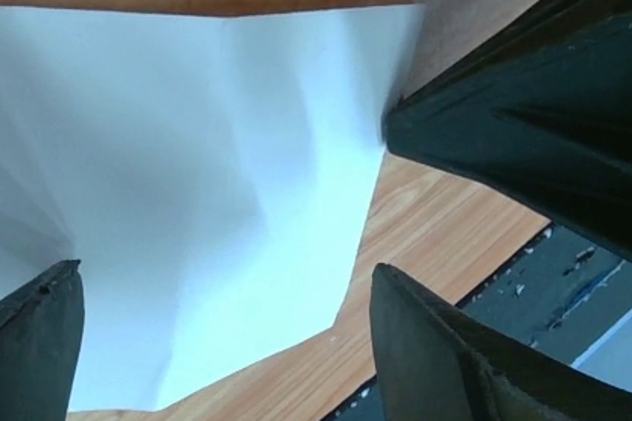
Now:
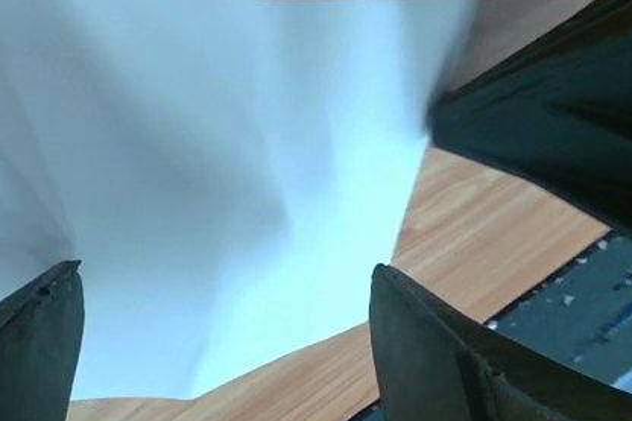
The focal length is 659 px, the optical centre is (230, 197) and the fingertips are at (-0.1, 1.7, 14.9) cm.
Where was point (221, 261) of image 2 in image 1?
[184, 266]
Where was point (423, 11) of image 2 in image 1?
[370, 23]
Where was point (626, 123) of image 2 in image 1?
[567, 125]
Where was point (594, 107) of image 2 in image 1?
[537, 110]
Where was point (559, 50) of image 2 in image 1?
[502, 58]
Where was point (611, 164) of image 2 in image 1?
[558, 165]
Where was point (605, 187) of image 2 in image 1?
[555, 187]
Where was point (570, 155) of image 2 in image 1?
[519, 157]
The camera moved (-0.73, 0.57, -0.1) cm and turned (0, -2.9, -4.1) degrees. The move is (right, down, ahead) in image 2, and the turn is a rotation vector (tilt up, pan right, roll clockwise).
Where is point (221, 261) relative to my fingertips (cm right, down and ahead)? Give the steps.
In image 1: (184, 266)
Lens distortion: small
Without the rotation = (184, 266) rotated by (0, 2.9, 4.1) degrees = (213, 264)
Parallax in x = 213 − 221 = -8 px, too small to triangulate
Estimated depth ≈ 17.6 cm
Right of the camera = (x − centre x) × depth / focal length = (221 − 230) × 17.6 / 659 = -0.2 cm
Down from the camera = (y − centre y) × depth / focal length = (261 − 197) × 17.6 / 659 = 1.7 cm
Offset = (right, down, depth) − fingertips = (-0.2, 1.7, 17.6) − (-0.1, 1.7, 14.9) = (-0.1, 0.0, 2.7) cm
If I closed now, would that point be between the fingertips? no
